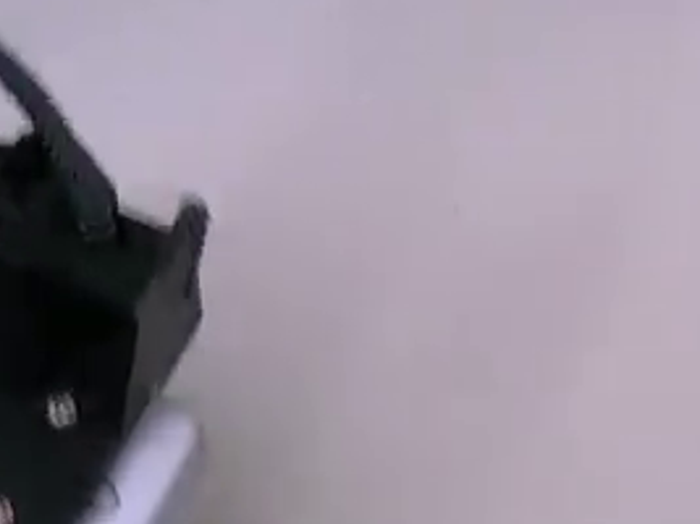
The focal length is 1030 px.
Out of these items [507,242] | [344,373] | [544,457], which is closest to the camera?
[544,457]

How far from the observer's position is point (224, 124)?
414mm

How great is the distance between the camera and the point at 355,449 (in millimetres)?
319

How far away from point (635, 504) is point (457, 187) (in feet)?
0.46

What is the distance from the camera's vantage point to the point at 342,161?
15.56 inches

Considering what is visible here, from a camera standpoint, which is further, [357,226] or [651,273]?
[357,226]

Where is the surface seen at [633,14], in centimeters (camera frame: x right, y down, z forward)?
(11.8, -10.4, 42.7)

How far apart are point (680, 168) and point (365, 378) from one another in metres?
0.14

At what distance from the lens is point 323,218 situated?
379mm

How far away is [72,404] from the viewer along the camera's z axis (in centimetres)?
17.4

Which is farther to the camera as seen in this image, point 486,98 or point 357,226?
point 486,98

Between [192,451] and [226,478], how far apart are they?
0.463 feet

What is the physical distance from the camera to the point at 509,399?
32.2 centimetres

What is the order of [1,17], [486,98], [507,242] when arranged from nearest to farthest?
1. [507,242]
2. [486,98]
3. [1,17]

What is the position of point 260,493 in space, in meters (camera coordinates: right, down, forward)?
(-0.026, 0.070, 0.315)

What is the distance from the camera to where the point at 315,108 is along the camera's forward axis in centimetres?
41.4

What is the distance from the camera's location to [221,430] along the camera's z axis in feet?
1.08

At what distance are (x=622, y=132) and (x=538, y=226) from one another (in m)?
0.06

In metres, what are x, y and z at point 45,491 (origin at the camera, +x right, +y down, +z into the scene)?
(-0.046, 0.036, 0.166)

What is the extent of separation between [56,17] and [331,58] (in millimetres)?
120

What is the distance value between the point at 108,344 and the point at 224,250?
0.649 feet

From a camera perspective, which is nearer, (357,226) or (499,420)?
(499,420)

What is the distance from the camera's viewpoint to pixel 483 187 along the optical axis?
14.89 inches
